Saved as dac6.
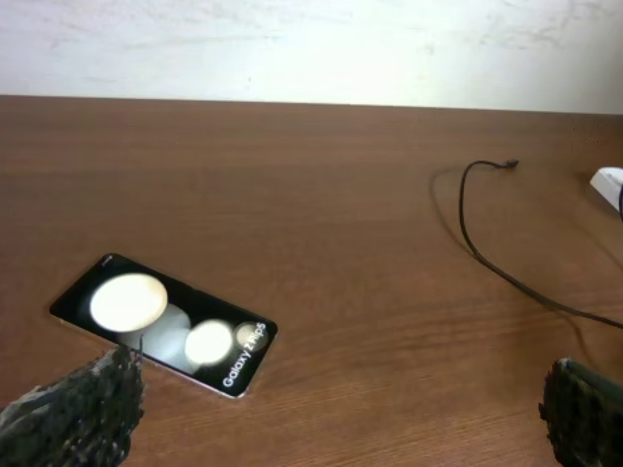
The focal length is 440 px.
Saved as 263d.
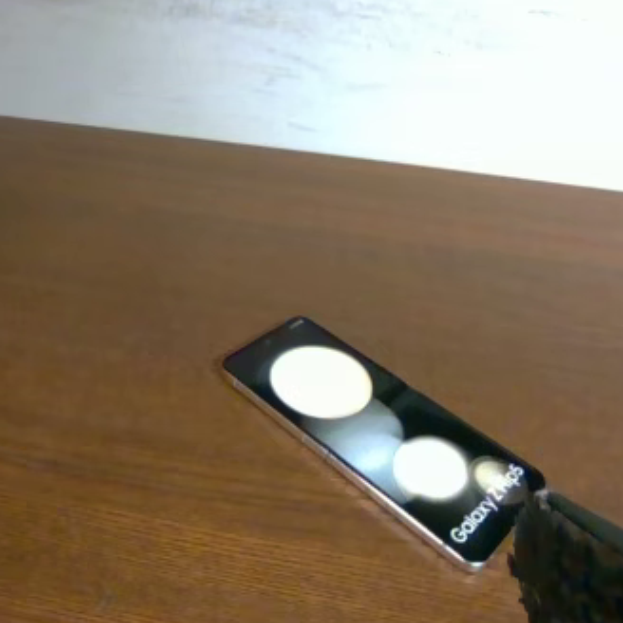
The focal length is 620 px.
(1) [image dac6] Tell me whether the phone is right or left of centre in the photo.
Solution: Left.
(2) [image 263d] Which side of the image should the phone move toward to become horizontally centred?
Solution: Left.
